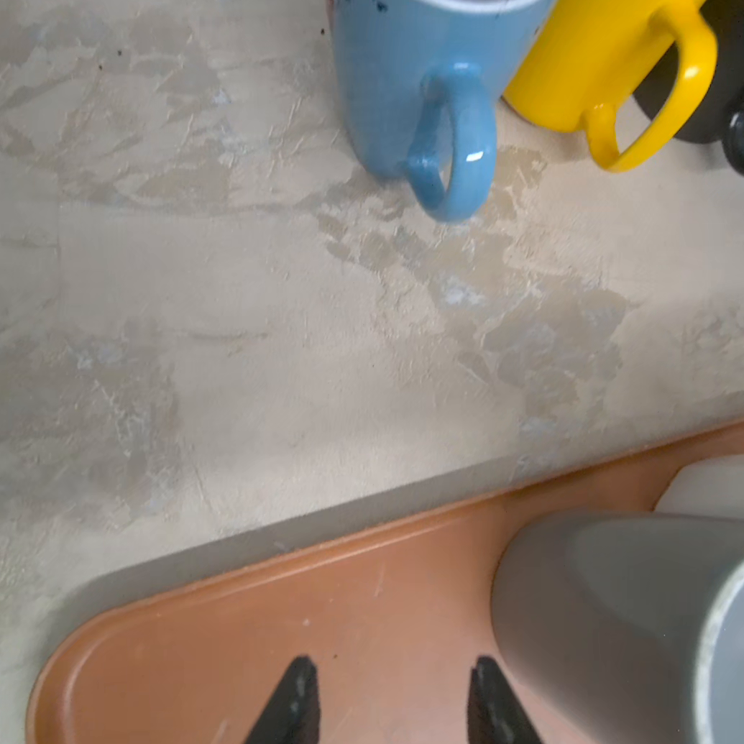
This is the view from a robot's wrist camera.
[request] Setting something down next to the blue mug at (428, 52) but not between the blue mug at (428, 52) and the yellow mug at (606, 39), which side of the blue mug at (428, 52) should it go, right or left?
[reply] left
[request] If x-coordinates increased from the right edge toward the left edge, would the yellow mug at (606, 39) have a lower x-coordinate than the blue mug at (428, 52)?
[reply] yes
